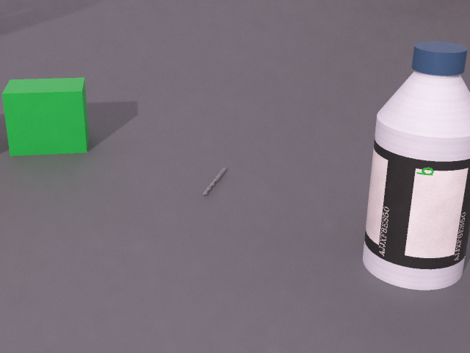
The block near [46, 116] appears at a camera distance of 60.9 cm.
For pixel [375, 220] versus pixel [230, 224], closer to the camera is pixel [375, 220].
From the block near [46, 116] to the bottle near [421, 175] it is 35.6 cm.
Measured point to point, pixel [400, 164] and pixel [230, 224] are 15.0 cm apart.
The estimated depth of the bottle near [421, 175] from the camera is 39.3 cm.
